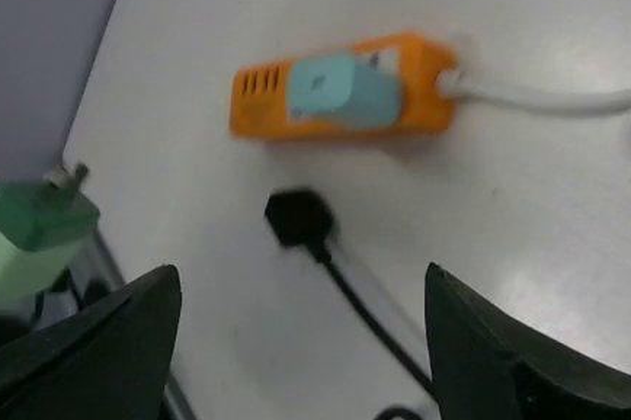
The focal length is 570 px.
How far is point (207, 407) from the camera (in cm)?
44.1
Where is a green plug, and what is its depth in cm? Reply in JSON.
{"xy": [25, 237], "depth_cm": 20.7}
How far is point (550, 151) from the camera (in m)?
0.27
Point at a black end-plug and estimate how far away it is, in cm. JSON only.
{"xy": [298, 218], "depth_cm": 34.9}
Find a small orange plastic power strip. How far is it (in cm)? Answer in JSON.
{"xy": [426, 89], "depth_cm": 29.3}
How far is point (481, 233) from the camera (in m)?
0.29
